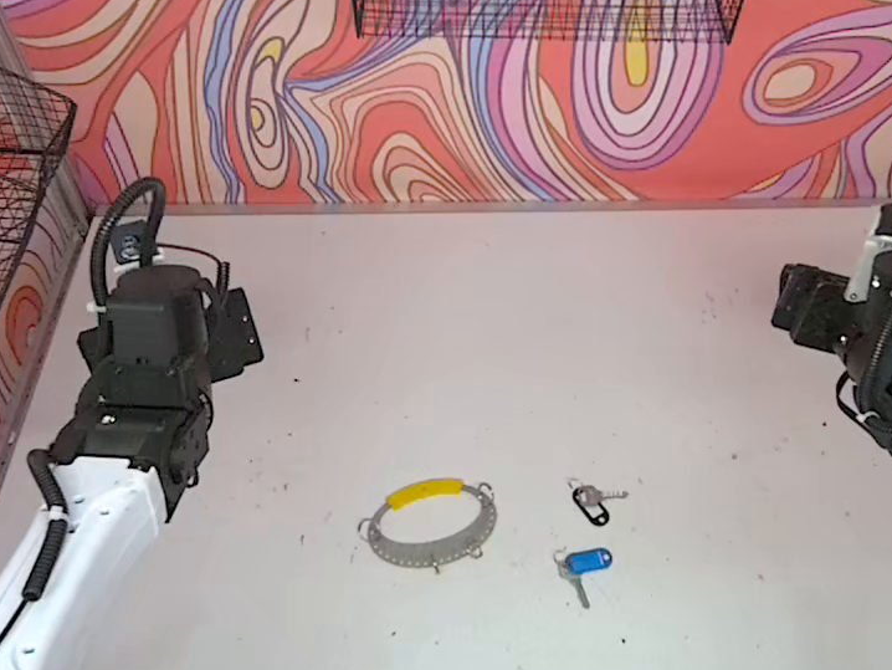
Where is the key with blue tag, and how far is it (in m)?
(596, 559), 0.918 m
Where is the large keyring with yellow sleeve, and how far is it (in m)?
(436, 553), 0.917 m
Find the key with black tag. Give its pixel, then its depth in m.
(589, 496), 0.962 m
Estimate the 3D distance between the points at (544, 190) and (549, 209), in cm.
3.0
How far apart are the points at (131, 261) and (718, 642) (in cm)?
63.0
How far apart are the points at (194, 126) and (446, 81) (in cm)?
33.5
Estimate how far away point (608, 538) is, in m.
0.940
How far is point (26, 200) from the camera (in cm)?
80.9
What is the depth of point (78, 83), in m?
1.125
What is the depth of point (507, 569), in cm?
91.4
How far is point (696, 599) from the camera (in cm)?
89.5
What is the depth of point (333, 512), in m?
0.950
